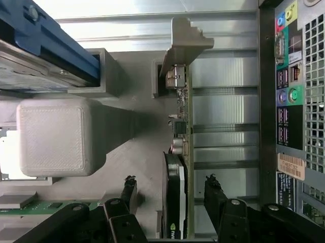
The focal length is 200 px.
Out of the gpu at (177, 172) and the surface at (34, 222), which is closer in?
the gpu at (177, 172)
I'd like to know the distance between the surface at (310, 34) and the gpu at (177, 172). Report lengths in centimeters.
14.2 cm
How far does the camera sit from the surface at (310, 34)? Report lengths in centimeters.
14.7 cm
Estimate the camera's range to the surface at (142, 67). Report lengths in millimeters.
209 mm
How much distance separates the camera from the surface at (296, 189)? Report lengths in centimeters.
19.6 cm
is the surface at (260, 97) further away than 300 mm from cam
no
